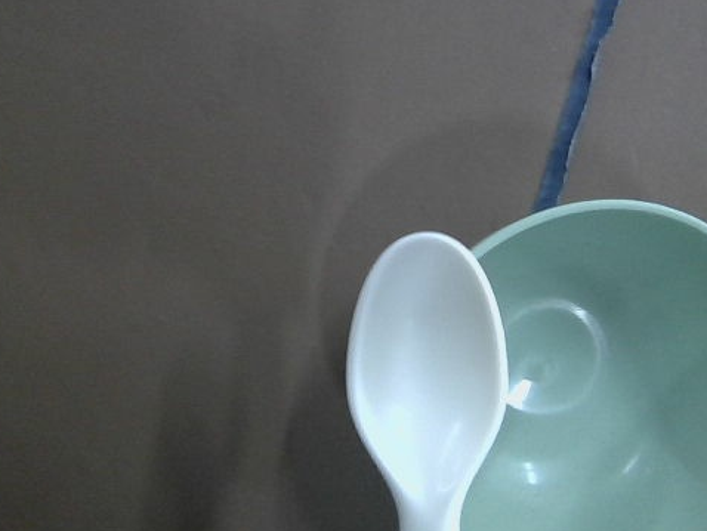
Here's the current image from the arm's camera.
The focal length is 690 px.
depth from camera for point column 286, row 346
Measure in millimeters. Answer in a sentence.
Point column 286, row 346 lies at roughly 264 millimeters from the camera.

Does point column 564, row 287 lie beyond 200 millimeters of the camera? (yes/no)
yes

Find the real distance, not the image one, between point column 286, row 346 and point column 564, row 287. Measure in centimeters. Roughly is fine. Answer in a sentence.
Point column 286, row 346 and point column 564, row 287 sit about 11 centimeters from each other.

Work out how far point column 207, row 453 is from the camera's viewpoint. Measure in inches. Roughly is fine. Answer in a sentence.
In camera coordinates, point column 207, row 453 has a depth of 11 inches.

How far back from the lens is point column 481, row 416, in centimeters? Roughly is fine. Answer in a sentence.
The distance from the camera to point column 481, row 416 is 15 centimeters.

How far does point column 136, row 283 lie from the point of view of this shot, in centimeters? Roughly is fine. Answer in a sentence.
The range from the camera to point column 136, row 283 is 26 centimeters.

